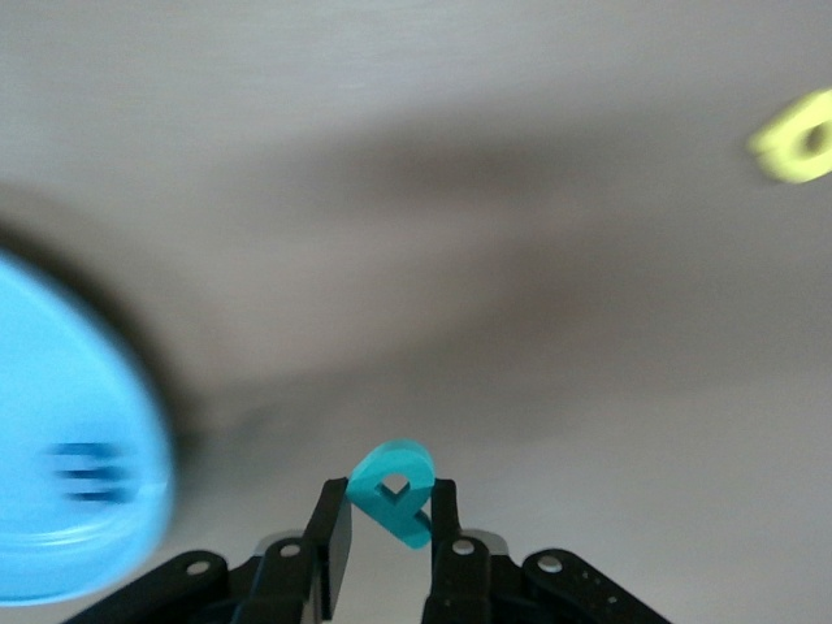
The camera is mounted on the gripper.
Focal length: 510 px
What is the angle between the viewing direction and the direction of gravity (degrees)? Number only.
24
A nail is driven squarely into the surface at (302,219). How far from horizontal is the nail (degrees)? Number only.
90
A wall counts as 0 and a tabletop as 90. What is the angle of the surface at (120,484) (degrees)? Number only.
83
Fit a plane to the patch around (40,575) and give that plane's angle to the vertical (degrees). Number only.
55
